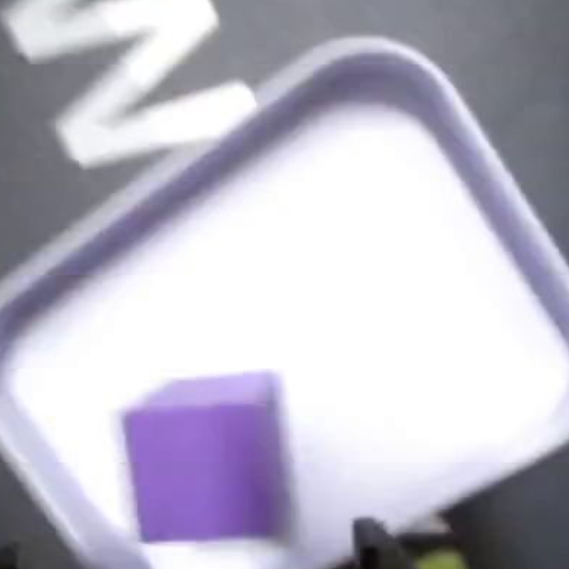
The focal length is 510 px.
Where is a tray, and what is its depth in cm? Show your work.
Pixel: (350, 247)
Endpoints: (44, 509), (519, 193)
Size in pixels = √((519 - 44)² + (509 - 193)²) = 571 px
True size ≈ 12.0 cm
Depth = focal length × true size / size in pixels = 510 × 12.0 / 571 = 10.7 cm
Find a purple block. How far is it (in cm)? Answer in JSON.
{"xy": [204, 438], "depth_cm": 8.5}
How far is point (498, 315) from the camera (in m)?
0.11
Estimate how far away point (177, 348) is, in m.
0.12
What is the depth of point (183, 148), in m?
0.11
